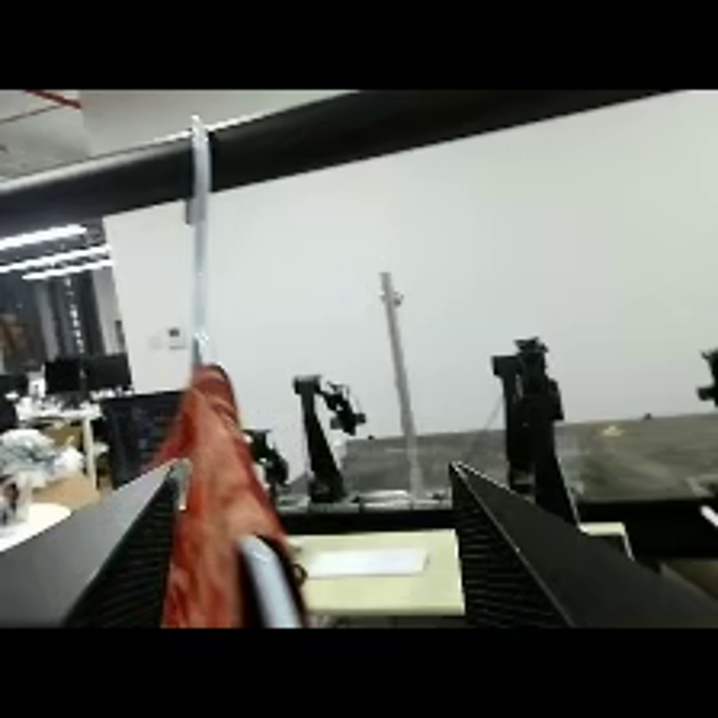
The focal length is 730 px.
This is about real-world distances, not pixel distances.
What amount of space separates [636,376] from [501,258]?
0.570 m

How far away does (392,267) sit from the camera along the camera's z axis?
2.551 meters

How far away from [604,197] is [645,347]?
49.7 cm

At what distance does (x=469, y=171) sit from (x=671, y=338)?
840mm

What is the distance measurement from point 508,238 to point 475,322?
0.955ft

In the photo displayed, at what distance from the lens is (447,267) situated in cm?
249.5

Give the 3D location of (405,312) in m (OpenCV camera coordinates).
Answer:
(0.324, -0.291, 2.540)

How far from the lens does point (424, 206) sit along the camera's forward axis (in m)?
2.514

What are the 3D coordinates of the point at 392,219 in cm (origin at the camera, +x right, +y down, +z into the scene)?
(28.1, -61.4, 254.7)

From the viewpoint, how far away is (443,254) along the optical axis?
2.498 metres

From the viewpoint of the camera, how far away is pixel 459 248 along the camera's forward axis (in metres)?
2.481

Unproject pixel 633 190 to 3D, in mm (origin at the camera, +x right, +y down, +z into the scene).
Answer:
(1010, -648, 2318)

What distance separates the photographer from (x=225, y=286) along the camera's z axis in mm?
2743

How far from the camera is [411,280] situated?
2533 mm

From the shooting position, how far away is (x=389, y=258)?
255.3 cm

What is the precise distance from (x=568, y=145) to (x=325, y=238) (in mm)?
853

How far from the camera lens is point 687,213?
89.76 inches

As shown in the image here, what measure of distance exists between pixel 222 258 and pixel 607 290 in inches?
52.95
